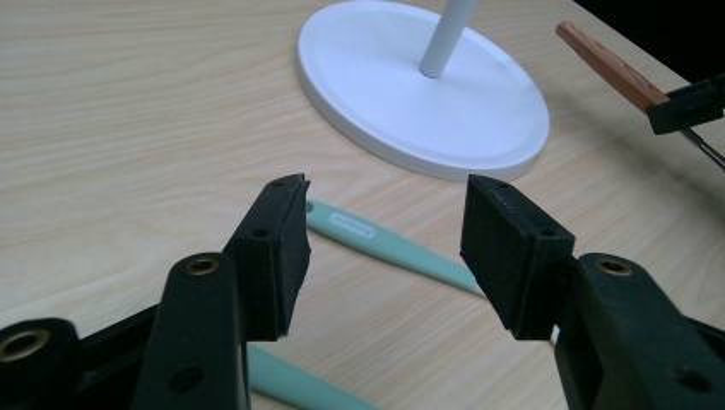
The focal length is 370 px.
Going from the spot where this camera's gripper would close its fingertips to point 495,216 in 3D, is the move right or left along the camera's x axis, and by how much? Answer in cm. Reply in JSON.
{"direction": "right", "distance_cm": 2.3}

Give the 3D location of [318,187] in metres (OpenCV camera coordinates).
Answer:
(-0.025, -0.010, 0.213)

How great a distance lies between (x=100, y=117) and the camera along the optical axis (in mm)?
201

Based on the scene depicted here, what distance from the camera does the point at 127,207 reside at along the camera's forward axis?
175 millimetres

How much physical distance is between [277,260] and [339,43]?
0.249 meters

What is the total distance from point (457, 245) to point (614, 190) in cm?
16.5

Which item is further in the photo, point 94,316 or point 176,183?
point 176,183

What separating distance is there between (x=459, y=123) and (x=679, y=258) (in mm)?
183

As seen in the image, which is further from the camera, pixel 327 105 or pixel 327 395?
pixel 327 105

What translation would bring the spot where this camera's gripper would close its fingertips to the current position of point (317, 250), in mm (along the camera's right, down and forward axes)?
(-33, 21, 77)

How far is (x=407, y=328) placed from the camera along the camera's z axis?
17.6 centimetres

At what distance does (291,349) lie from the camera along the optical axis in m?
0.157

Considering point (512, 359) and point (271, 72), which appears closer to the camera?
point (512, 359)

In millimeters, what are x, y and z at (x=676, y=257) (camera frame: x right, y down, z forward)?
(222, 37, 260)

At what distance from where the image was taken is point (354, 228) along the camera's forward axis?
0.192 m

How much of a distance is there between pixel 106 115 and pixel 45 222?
0.071m

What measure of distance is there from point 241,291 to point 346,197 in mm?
138

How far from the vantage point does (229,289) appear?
0.066 meters

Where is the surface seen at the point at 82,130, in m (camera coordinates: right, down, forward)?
(-0.147, -0.039, 0.194)

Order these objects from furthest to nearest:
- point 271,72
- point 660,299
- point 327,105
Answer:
point 271,72 → point 327,105 → point 660,299

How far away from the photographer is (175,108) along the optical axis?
0.718ft

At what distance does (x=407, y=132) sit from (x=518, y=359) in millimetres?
147

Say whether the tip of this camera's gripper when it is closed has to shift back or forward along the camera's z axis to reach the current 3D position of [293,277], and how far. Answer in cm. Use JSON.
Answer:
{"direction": "back", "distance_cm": 2.3}

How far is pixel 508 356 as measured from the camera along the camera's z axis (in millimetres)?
181

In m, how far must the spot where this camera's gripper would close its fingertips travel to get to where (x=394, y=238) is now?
0.085

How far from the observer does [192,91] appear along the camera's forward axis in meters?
0.231

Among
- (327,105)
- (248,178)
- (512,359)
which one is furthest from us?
(327,105)
